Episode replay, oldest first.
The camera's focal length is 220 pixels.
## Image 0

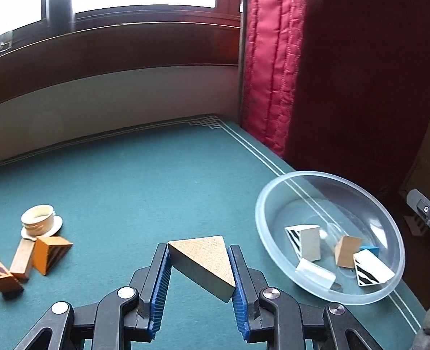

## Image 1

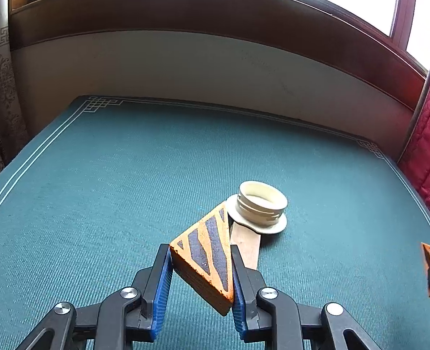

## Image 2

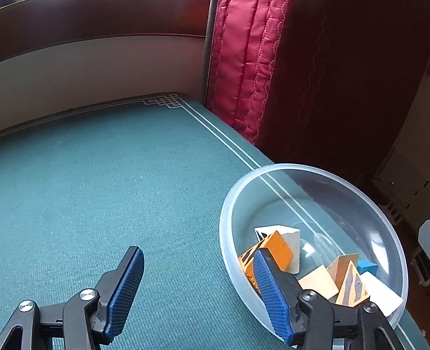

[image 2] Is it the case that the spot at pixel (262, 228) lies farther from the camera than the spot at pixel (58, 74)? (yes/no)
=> no
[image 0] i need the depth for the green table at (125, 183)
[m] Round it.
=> 0.34 m
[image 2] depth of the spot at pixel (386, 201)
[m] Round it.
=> 1.49 m
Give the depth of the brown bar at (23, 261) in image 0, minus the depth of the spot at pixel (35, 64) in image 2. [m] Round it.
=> -0.11 m
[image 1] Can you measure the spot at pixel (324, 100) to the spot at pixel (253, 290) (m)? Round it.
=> 0.49 m
